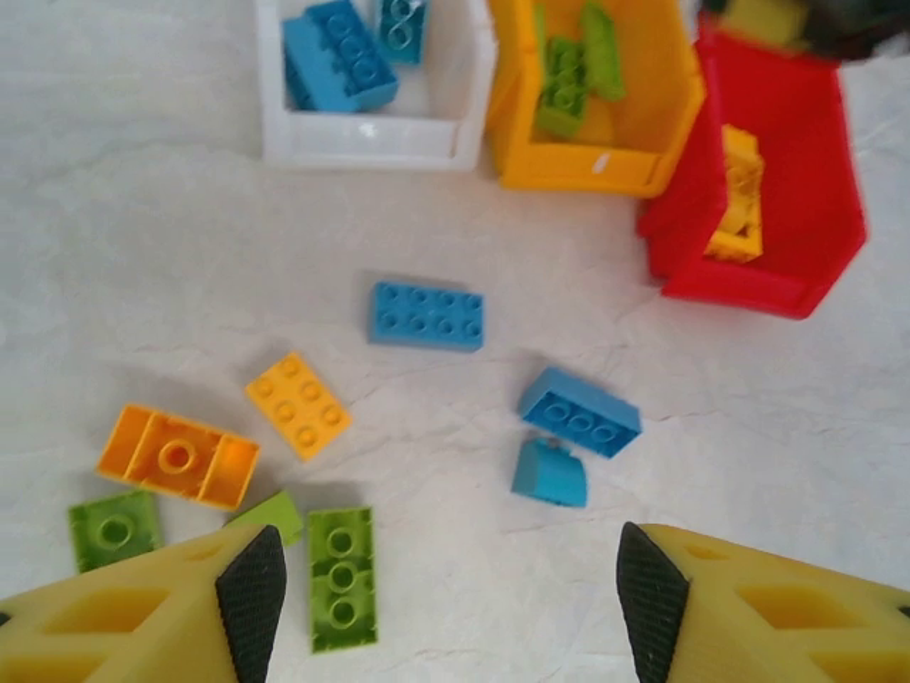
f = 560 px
To keep a napkin apart from the orange brick seen at 178,456, which side of the photo, right or left, should it be placed on?
[1] left [2] right
-> 2
Viewed from the camera, which direction does the long blue brick seen at 427,315 move if it trades places with the small green square brick seen at 114,530: right or left?
[1] right [2] left
-> 2
Which side, left or right, should the arm veer to avoid clipping the small green square brick seen at 114,530?
[1] right [2] left
-> 1
Pulling the red bin seen at 761,285 toward the side edge of the photo it's closest to: left or right?
[1] left [2] right
-> 2
